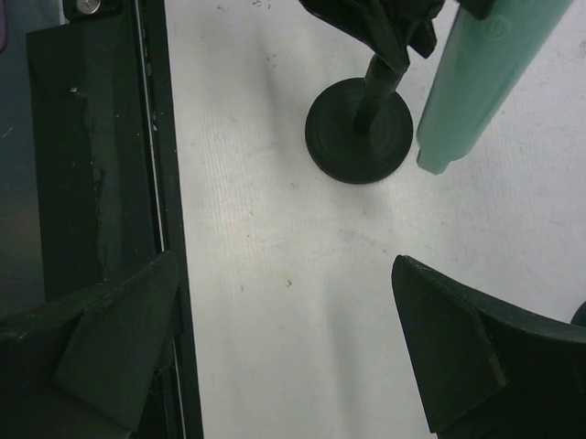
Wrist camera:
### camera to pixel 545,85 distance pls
365 mm

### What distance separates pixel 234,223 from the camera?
383 mm

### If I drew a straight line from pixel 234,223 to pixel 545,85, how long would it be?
350 mm

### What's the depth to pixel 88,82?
416 mm

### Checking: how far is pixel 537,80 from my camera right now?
366 mm

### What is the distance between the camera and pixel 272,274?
374 mm

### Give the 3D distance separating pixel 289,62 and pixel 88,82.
236 mm

